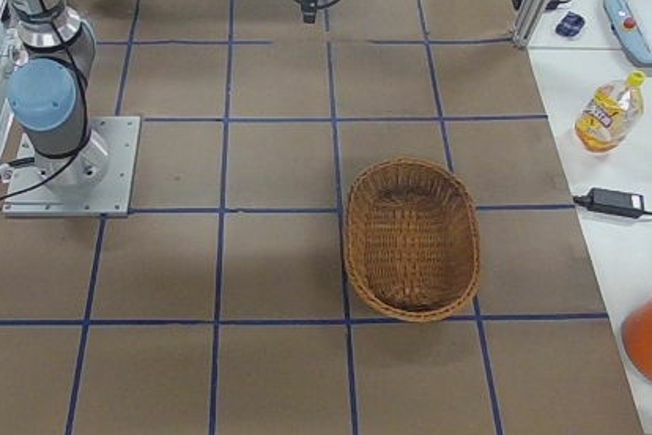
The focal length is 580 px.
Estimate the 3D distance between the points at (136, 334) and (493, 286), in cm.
66.9
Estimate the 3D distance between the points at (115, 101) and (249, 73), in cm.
31.7
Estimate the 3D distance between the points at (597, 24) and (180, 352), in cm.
139.1
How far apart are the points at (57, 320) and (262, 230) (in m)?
0.42
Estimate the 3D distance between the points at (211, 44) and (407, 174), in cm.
59.7
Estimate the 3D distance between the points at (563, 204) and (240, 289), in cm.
67.8
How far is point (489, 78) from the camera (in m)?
1.35
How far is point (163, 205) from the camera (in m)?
1.19
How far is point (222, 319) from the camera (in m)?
1.06
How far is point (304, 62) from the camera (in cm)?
139.3
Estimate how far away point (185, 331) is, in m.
1.06
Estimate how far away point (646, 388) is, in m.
1.07
